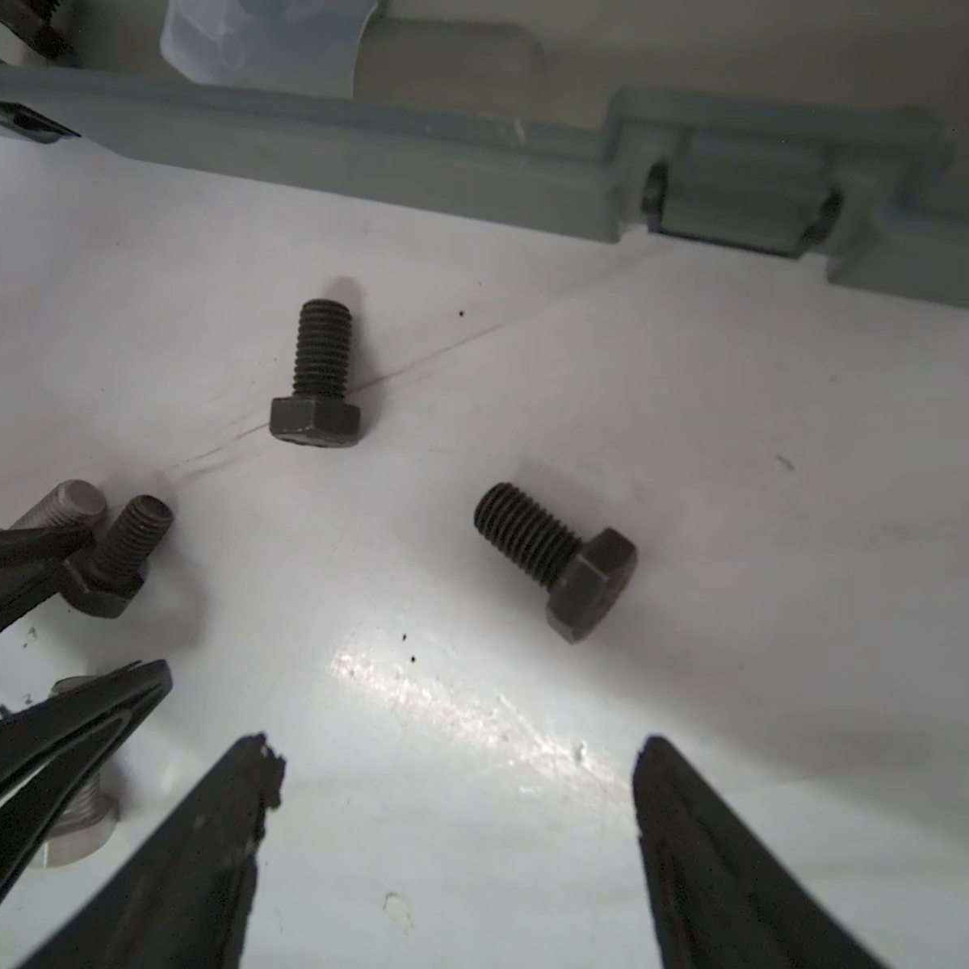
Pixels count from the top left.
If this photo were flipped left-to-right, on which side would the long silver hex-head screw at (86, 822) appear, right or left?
right
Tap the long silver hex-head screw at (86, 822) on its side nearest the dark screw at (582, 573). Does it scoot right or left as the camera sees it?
left
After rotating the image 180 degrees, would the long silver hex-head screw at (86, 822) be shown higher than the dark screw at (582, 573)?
yes
